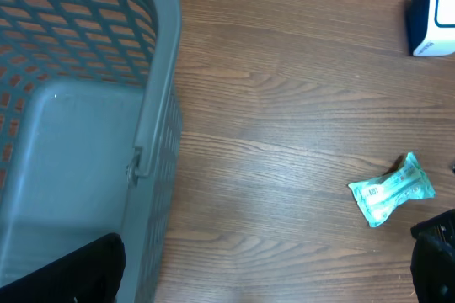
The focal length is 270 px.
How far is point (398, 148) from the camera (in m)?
0.501
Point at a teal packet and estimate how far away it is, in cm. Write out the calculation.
Position in the image: (382, 193)
Opposite edges: (360, 207), (425, 173)
Span in the image = sqrt((425 - 360)^2 + (207 - 173)^2) = 73 px
Physical span ≈ 13.1 cm
Distance = focal length * physical span / span in the image = 270 * 13.1 / 73 = 48.5 cm
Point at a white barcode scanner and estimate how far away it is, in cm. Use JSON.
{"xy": [441, 19], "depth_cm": 46.7}
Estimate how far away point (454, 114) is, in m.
0.521
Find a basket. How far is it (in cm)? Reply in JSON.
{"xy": [88, 122], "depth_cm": 44.7}
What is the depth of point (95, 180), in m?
0.437
